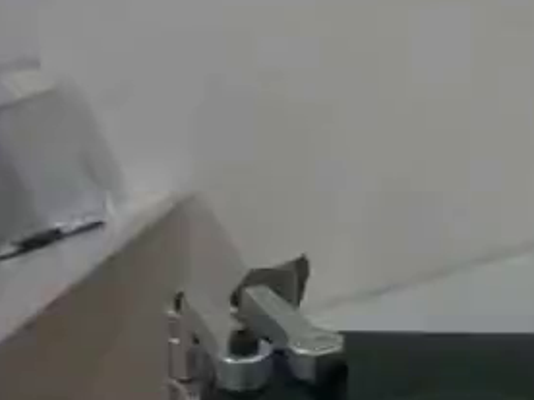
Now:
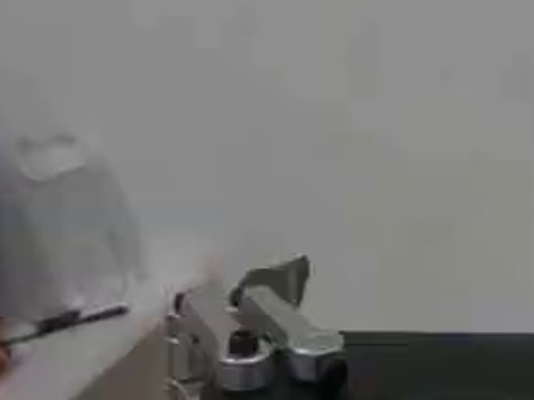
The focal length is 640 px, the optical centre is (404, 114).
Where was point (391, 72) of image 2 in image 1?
out of view
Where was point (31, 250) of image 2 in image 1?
[7, 178]
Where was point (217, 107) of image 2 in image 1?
[180, 22]
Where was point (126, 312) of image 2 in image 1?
[104, 225]
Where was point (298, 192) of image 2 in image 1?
[268, 103]
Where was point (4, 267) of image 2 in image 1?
out of view
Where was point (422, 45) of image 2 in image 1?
out of view
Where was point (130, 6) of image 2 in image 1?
out of view
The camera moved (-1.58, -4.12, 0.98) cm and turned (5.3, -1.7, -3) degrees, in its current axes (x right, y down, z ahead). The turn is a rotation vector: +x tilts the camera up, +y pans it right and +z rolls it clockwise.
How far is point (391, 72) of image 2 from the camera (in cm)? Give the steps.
Same point in image 1: out of view, so can't triangulate
Estimated depth ≈ 69.5 cm
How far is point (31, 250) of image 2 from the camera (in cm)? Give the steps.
Same point in image 1: (7, 178)
Lens distortion: small
Corrected for the turn = (7, 178) rotated by (-5.3, 1.7, 3) degrees = (24, 216)
Parallax in y = 216 - 250 = -34 px
Pixels from centre = 216 - 114 = 102 px
Depth = (focal length · move down - pixels from centre · move ahead) / parallax = (640 · (-4.12) - 102 · 0.98) / (-34) = (-2636.8 - 99.96) / (-34) = -2736.76 / (-34) = 80.5 cm
